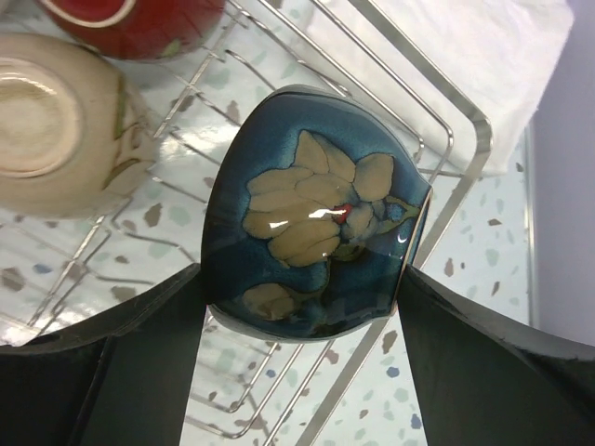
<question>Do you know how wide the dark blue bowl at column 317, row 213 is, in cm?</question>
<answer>Looks like 7.7 centimetres.</answer>
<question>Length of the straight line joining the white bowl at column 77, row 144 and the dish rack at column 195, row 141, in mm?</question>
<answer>About 112 millimetres, straight-line.</answer>
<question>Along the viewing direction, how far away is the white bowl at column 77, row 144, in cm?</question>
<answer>19.2 centimetres or so.</answer>
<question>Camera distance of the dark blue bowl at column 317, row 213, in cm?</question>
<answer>Roughly 12.5 centimetres.</answer>
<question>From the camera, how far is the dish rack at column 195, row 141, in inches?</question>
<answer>Roughly 11.7 inches from the viewpoint.</answer>
